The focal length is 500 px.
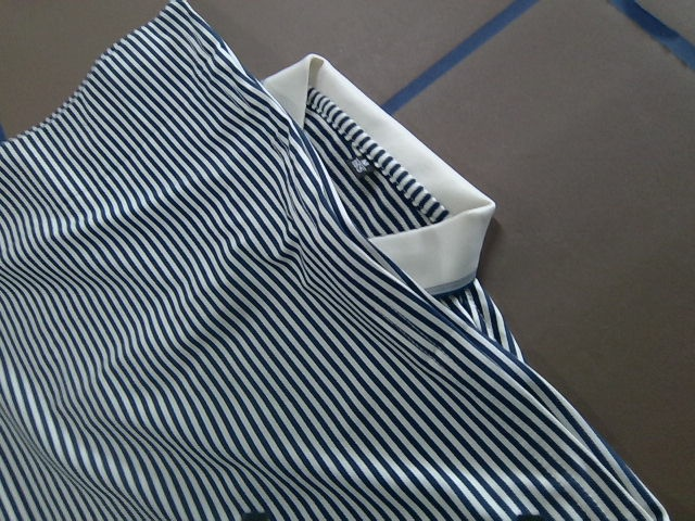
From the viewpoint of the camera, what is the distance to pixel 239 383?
0.975 feet

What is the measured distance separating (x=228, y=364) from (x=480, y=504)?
0.159 meters

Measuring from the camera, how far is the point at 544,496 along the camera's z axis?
23.0cm

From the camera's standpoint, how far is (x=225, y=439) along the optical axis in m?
0.283

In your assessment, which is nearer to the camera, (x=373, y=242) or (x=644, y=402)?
(x=644, y=402)

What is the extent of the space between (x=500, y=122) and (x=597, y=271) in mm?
99

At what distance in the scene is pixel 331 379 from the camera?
0.910 ft

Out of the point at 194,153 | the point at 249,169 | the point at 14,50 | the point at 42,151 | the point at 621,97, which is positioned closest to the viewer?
the point at 621,97

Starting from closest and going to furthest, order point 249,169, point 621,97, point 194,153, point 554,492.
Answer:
1. point 554,492
2. point 621,97
3. point 249,169
4. point 194,153

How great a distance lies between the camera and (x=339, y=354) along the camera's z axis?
0.918ft

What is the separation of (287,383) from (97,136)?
232mm

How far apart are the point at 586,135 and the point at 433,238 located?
3.91 inches

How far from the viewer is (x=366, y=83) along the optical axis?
0.321m

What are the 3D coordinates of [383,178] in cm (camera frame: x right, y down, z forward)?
(2.0, -4.6, 28.8)

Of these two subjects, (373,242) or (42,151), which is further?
(42,151)

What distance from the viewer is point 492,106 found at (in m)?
0.289

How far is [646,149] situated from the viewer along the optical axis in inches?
10.11

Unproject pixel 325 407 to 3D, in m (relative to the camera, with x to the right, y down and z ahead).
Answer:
(-0.013, 0.081, 0.275)

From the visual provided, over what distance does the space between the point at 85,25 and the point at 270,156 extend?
243mm

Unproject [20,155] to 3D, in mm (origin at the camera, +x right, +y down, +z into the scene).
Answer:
(-248, -78, 377)

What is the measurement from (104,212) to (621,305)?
0.320m

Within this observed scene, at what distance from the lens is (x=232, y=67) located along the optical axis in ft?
1.089
